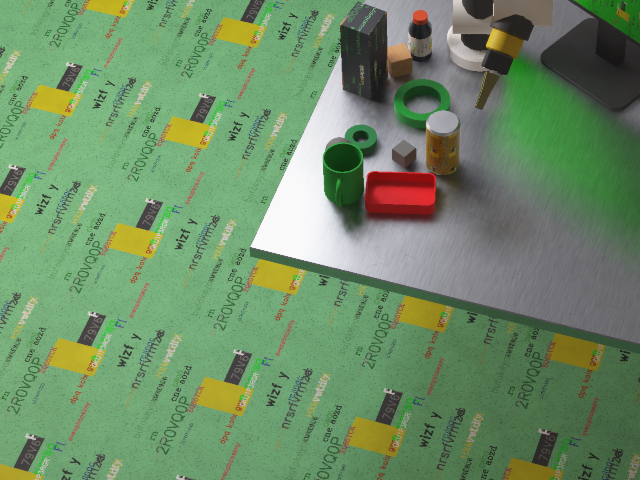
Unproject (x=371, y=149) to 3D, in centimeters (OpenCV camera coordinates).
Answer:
(10.1, -17.8, 465.6)

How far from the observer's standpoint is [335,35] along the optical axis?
5793 mm

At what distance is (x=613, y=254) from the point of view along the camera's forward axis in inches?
176.28

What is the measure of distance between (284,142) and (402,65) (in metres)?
0.857

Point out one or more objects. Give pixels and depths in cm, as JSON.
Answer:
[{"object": "block", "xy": [404, 153], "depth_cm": 461.2}, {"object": "bottle", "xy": [420, 37], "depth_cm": 475.7}]

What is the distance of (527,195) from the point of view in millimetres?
4577

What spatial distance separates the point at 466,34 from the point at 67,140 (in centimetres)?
124.0

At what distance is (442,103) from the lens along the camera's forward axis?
4.705m

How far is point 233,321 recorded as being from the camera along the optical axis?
5245mm

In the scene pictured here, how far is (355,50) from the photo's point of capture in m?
4.659

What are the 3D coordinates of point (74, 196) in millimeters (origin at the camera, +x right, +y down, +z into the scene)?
(-570, -101, 5492)

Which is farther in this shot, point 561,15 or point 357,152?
point 561,15

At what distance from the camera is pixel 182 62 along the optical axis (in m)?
5.752

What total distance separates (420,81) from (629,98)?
1.370 feet

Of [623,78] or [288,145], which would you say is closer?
[623,78]

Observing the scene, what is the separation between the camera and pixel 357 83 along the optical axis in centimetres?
473.1

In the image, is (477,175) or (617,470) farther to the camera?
(617,470)

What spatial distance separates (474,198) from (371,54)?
0.355m
